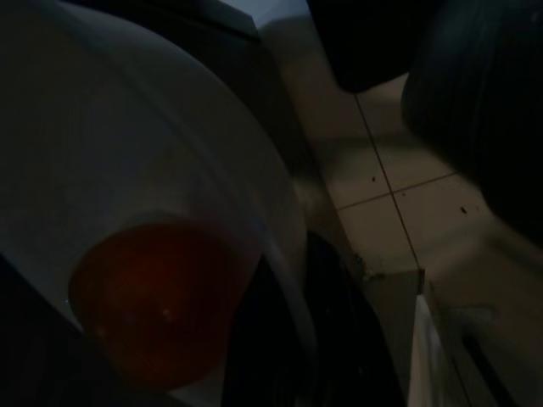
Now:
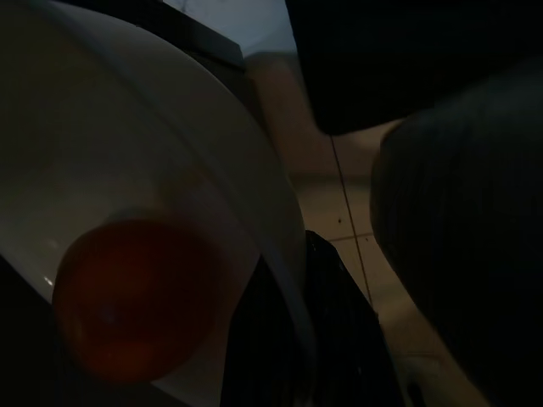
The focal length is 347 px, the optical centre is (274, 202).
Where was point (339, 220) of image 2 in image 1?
[373, 178]
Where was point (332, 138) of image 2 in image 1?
[356, 96]
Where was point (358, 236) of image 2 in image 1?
[394, 192]
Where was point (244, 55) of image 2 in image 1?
[258, 26]
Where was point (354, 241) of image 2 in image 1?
[390, 197]
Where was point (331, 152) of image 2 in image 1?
[356, 110]
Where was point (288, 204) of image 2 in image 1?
on the gripper
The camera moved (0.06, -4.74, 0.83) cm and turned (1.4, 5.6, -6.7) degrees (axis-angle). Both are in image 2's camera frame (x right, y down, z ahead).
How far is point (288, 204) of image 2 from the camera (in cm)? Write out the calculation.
Same point in image 1: it moves with the camera, so can't triangulate
Estimated depth: about 7.9 cm
